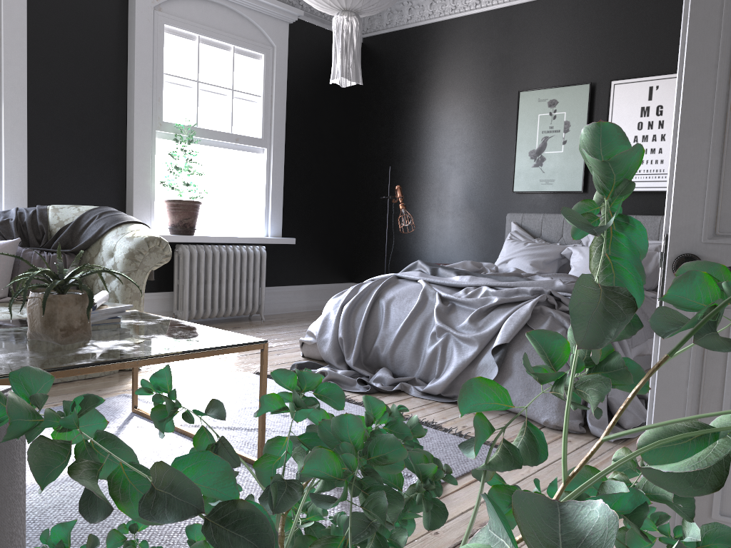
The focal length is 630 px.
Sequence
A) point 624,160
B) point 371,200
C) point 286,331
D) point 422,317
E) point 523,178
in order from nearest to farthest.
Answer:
point 624,160 < point 422,317 < point 286,331 < point 523,178 < point 371,200

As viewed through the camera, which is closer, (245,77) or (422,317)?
(422,317)

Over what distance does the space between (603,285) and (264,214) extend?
7.01 metres

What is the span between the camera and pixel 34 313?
2373 mm

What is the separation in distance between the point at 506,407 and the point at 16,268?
4743 mm

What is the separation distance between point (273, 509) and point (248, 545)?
0.20m

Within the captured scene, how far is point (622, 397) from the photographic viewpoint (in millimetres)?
3687

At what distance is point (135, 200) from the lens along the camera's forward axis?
593cm

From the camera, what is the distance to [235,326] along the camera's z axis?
648cm

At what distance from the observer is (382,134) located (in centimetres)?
806

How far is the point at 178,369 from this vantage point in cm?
448

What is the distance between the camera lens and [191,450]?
65 centimetres

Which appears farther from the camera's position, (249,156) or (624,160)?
(249,156)

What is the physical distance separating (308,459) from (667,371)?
5.54 feet

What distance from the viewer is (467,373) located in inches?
156

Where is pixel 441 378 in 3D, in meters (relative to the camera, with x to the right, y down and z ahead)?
(0.48, 0.58, 3.99)

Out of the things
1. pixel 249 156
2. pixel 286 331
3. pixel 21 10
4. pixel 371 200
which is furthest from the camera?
pixel 371 200

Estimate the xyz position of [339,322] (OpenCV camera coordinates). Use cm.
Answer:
(-19, 26, 463)

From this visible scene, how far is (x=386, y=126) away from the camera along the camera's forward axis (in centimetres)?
802

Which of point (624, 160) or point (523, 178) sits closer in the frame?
point (624, 160)

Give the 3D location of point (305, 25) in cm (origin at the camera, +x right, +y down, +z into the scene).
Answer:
(-70, -309, 747)

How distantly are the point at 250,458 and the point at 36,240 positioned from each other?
2.88 metres

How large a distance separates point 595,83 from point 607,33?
18.9 inches
